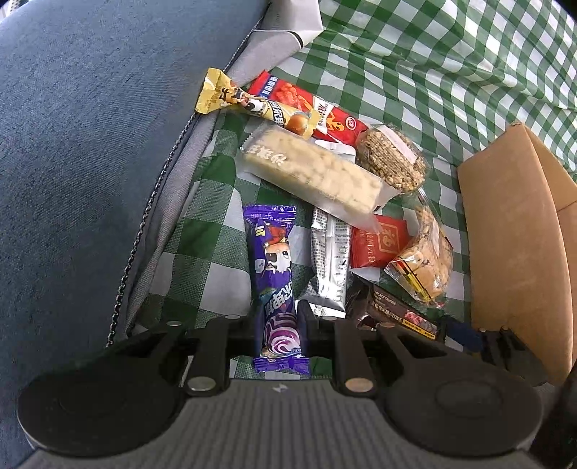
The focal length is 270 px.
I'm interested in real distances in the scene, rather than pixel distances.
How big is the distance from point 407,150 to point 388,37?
27.4cm

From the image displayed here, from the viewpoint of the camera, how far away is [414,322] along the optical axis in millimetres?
202

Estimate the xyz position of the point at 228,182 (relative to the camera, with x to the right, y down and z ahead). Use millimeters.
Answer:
(-40, -43, 195)

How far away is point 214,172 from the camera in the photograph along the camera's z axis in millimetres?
196

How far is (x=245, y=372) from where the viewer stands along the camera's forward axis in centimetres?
16.6

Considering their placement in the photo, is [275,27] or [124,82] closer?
[124,82]

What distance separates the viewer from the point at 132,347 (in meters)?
0.070

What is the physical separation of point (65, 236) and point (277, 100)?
24.2cm

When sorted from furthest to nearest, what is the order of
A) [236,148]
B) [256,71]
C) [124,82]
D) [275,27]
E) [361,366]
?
1. [275,27]
2. [256,71]
3. [236,148]
4. [124,82]
5. [361,366]

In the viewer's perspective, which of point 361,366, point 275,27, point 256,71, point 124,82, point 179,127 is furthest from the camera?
point 275,27

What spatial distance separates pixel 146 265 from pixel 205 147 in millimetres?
112

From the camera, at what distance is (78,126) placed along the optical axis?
0.075m

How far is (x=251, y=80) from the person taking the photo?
25.5 centimetres

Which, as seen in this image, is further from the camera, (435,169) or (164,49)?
(435,169)

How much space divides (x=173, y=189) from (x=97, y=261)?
0.098m

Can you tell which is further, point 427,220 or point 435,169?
point 435,169

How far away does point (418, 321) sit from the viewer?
204 mm

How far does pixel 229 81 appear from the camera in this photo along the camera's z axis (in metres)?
0.189

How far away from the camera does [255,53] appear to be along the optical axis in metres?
0.241

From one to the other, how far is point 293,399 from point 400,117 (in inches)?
14.31

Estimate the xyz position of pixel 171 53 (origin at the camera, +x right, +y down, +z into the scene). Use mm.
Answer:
(-65, -111, 120)

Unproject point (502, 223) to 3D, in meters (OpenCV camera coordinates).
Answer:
(0.246, -0.020, 0.224)

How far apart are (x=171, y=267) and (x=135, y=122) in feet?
0.328
